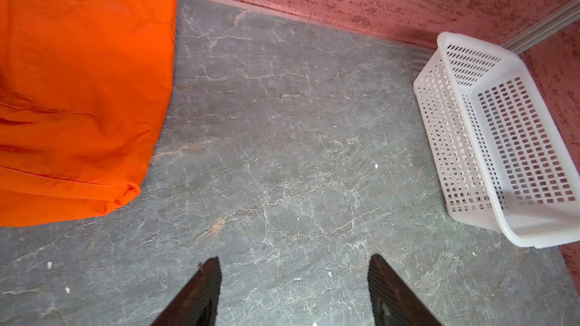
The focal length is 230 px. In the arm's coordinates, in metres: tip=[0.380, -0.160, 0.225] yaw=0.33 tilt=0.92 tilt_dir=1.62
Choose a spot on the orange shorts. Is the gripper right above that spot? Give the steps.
Orange shorts: pixel (60, 77)
Where the gripper would land: (232, 254)
Error right in the image ≈ -0.212 m
Error up in the image ≈ 0.175 m
Image right, in the arm's axes = (cos(yaw), sin(yaw)) = (cos(0.33), sin(0.33)) = (0.946, 0.324)
Image up, in the arm's axes = (-sin(yaw), cos(yaw)) = (-0.324, 0.946)
Move = error right · image right + error up · image up = -0.212 · (0.946, 0.324) + 0.175 · (-0.324, 0.946) = (-0.257, 0.097) m
Target = tip + move = (0.380, -0.160) + (-0.257, 0.097) = (0.123, -0.063) m
Length of the move = √((-0.257)² + 0.097²) = 0.275 m
Lined up (within 0.02 m)? 0.275 ≥ 0.02, so no
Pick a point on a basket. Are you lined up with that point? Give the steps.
Basket: pixel (446, 133)
Where the gripper would land: (232, 254)
Error right in the image ≈ 0.352 m
Error up in the image ≈ 0.177 m
Image right, in the arm's axes = (cos(yaw), sin(yaw)) = (cos(0.33), sin(0.33)) = (0.946, 0.324)
Image up, in the arm's axes = (-sin(yaw), cos(yaw)) = (-0.324, 0.946)
Move = error right · image right + error up · image up = 0.352 · (0.946, 0.324) + 0.177 · (-0.324, 0.946) = (0.276, 0.281) m
Target = tip + move = (0.380, -0.160) + (0.276, 0.281) = (0.656, 0.121) m
Length of the move = √(0.276² + 0.281²) = 0.394 m
Lined up (within 0.02 m)? 0.394 ≥ 0.02, so no
